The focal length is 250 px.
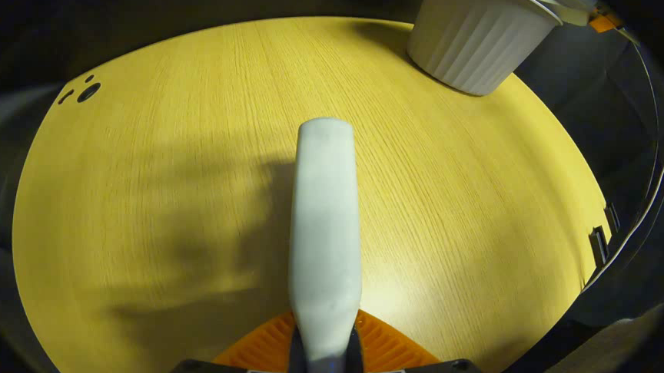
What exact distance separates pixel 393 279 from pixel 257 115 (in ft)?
0.626

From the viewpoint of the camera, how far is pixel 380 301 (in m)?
0.154

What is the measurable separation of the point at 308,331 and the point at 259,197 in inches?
4.45

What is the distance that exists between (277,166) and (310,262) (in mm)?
108

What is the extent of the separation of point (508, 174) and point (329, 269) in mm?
250

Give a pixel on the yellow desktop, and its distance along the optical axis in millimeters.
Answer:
(159,172), 166 millimeters

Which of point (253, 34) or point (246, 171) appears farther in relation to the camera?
point (253, 34)

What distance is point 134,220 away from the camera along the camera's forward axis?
14.5cm

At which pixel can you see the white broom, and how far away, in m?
[326,226], 0.106 m

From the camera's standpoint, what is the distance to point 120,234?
0.137 metres

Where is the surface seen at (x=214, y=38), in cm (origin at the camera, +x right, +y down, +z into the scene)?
(-16.0, -24.1, 25.9)

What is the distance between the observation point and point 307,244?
104mm

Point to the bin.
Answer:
[478,34]

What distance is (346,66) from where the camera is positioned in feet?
0.850

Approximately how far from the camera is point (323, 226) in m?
0.106

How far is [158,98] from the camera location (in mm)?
200

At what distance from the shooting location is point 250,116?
204 mm

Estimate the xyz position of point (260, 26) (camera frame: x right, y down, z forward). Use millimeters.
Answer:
(-101, -276, 284)

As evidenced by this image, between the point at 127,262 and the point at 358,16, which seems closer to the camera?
the point at 127,262

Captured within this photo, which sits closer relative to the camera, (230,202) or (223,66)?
(230,202)
